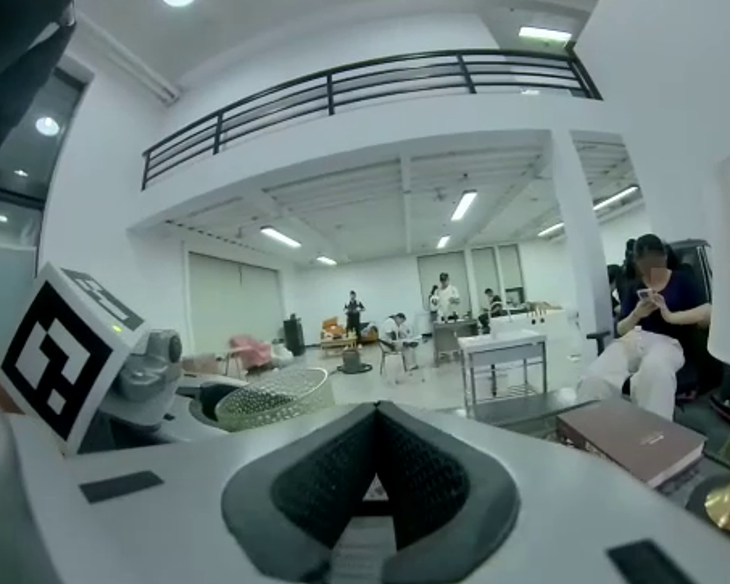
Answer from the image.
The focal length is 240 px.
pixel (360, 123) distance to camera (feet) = 6.6
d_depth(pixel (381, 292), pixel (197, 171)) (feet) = 10.9
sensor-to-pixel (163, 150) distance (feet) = 8.9
